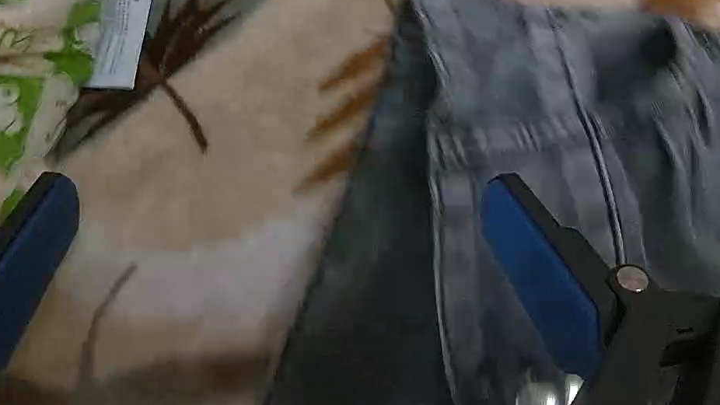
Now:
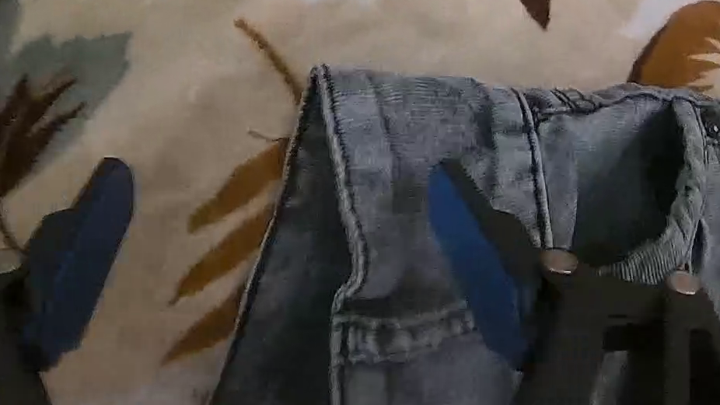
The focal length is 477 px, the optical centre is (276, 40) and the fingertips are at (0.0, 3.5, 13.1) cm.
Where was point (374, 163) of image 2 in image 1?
[452, 34]
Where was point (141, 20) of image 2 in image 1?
out of view
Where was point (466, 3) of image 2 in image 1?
out of view
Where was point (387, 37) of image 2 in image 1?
out of view
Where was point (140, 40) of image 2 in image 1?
out of view
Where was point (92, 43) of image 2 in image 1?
out of view
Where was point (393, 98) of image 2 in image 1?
[460, 1]
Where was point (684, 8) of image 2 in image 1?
out of view
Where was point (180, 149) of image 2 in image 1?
[311, 40]
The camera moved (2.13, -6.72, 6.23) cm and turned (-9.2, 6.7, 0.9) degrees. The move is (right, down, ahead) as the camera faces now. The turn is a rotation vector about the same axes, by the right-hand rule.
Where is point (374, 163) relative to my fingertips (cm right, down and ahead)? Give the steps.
Same point in image 1: (452, 34)
Lens distortion: small
With the camera's turn undone = (452, 34) rotated by (9.2, -6.7, -0.9) degrees = (392, -44)
Shift in y = -44 - 163 = -207 px
Pixels from centre = -44 - 40 = -84 px
Depth = (focal length * move down - pixels from centre * move ahead) / shift = (477 * (-6.72) - (-84) * 6.23) / (-207) = (-3205.44 - (-523.32)) / (-207) = -2682.12 / (-207) = 13.0 cm
Right of the camera: about 2.8 cm
Down from the camera: about 3.5 cm
From the fingertips = (right, down, depth) - fingertips = (2.8, 3.5, 13.0) - (0.0, 3.5, 13.1) = (2.8, 0.0, -0.1) cm
Between the fingers? maybe
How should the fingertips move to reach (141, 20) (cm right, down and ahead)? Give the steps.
Same point in image 1: out of view, so can't triangulate
Estimated depth: about 15.2 cm
Right of the camera = (x - centre x) * depth / focal length = (141 - 276) * 15.2 / 477 = -4.3 cm
Down from the camera = (y - centre y) * depth / focal length = (20 - 40) * 15.2 / 477 = -0.6 cm
From the fingertips = (right, down, depth) - fingertips = (-4.3, -0.6, 15.2) - (0.0, 3.5, 13.1) = (-4.3, -4.1, 2.1) cm
Between the fingers? no
